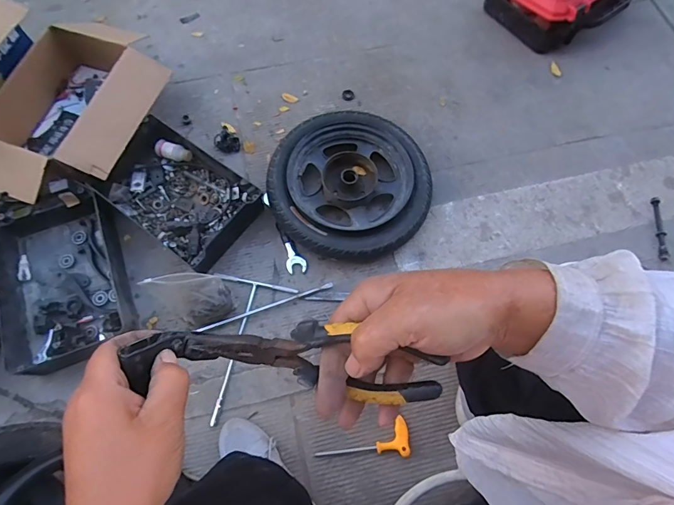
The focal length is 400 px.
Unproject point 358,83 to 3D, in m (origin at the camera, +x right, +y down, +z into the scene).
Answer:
(0.057, -0.442, 1.038)

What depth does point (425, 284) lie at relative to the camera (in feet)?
0.764

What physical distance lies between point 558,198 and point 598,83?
1.303ft

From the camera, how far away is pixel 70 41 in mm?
963

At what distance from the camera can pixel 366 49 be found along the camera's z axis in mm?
1083

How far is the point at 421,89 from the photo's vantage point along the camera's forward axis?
1027mm

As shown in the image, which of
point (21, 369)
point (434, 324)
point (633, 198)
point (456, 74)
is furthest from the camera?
point (456, 74)

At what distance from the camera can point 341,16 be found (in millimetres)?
1138

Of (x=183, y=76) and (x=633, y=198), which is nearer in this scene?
(x=633, y=198)

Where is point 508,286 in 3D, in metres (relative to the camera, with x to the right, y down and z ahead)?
(0.102, 0.020, 0.239)

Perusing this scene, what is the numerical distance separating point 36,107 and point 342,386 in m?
1.121

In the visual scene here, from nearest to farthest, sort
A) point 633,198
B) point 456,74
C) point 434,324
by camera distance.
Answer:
1. point 434,324
2. point 633,198
3. point 456,74

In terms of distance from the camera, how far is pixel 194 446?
2.365ft

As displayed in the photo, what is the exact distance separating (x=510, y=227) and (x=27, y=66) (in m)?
1.198

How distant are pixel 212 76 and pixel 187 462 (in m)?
0.908

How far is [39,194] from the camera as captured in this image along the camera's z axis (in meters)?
0.819

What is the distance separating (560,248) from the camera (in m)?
0.879

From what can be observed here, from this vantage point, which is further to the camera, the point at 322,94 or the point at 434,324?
the point at 322,94

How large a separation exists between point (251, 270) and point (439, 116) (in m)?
0.597

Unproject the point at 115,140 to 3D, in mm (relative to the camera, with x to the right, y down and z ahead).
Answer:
(-481, -244, 853)

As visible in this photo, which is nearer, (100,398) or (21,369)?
(100,398)

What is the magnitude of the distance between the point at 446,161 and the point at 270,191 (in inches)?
16.61

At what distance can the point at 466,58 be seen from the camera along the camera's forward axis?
3.525 ft
